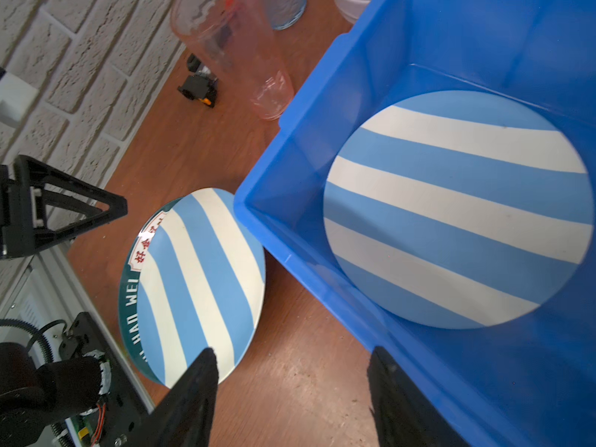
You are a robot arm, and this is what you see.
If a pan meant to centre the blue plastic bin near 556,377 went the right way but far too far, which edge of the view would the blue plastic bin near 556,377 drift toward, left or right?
left
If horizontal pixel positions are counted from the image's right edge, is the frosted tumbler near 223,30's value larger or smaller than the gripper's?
larger
